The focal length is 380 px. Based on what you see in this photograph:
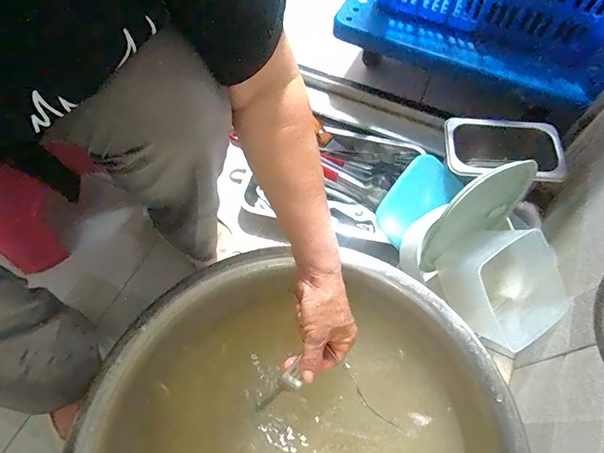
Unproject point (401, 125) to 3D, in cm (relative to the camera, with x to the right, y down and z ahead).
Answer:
(18.9, -19.1, 70.5)

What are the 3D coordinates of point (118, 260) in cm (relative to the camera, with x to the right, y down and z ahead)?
(-30.4, 5.6, 64.2)

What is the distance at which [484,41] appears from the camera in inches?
23.72

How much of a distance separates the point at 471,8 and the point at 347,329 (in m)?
0.54

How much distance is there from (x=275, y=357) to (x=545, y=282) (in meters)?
0.37

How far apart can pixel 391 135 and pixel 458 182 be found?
206 millimetres

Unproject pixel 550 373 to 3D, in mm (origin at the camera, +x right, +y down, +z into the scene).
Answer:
(297, 176, 436)

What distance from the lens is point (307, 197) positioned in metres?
0.39

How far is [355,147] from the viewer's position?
0.71 metres

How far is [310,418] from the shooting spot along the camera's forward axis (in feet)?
1.50

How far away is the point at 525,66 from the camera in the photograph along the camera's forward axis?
1.929 ft

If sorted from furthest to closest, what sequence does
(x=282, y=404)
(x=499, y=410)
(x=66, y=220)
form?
1. (x=66, y=220)
2. (x=282, y=404)
3. (x=499, y=410)

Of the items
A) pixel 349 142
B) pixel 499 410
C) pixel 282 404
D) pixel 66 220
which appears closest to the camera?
pixel 499 410

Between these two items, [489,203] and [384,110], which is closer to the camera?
[489,203]

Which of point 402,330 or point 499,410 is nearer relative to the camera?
point 499,410

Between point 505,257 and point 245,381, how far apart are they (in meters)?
0.39

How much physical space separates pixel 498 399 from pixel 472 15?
1.871ft

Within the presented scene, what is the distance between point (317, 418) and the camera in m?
0.46

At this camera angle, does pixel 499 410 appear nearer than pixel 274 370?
Yes

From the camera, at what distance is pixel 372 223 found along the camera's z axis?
0.62 metres

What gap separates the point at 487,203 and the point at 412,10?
36.9 centimetres

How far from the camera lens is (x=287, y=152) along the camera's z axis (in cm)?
37.1

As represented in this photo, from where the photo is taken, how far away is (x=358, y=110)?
74.8cm
